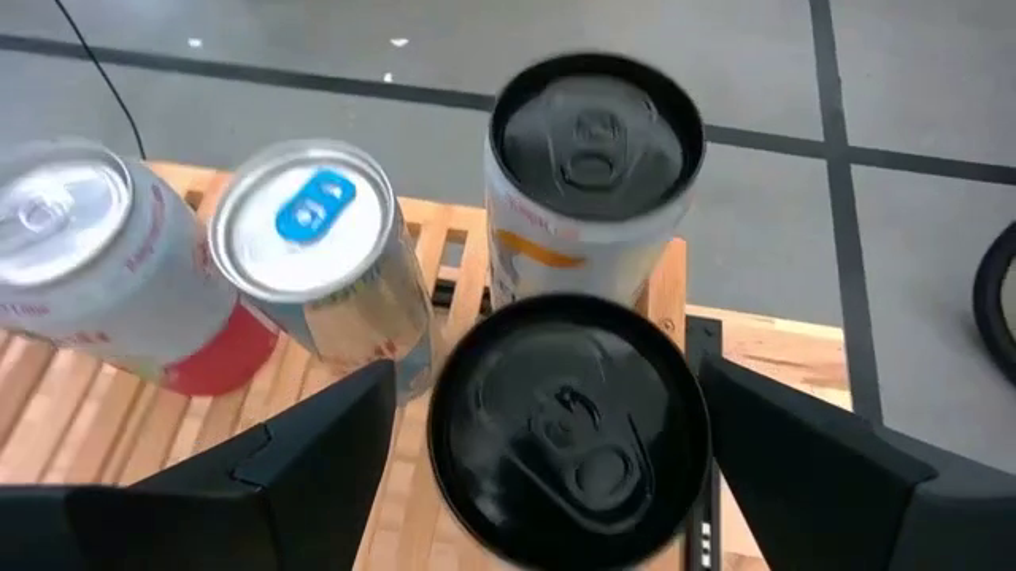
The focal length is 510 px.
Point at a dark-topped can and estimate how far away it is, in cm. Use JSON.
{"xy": [567, 429], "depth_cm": 10.3}
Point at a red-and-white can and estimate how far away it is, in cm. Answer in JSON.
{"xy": [80, 262], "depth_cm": 15.4}
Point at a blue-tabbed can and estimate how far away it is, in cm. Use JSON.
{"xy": [326, 245], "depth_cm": 14.1}
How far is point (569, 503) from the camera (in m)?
0.098
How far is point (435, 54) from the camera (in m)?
1.764
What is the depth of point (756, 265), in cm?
141.0
